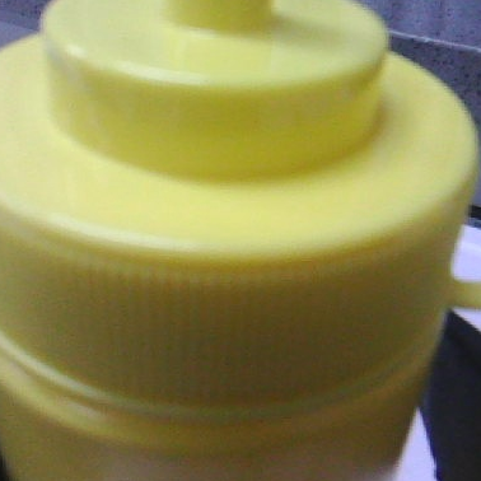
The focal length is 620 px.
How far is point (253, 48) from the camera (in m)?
0.06
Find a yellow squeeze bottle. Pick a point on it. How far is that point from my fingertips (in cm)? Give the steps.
Where the fingertips would meet: at (242, 359), depth ≈ 11.7 cm
Yellow squeeze bottle: at (211, 190), depth ≈ 5.7 cm
Ahead = object depth − fingertip depth = 5.7 − 11.7 = -6.0 cm
Right of the fingertips ≈ -0.4 cm
Down from the fingertips ≈ -3.2 cm
Distance = √(ahead² + right² + down²) = √((-6.0)² + (-0.4)² + (-3.2)²) = 6.8 cm
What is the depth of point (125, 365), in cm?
5.8
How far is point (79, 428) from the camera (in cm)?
6.4
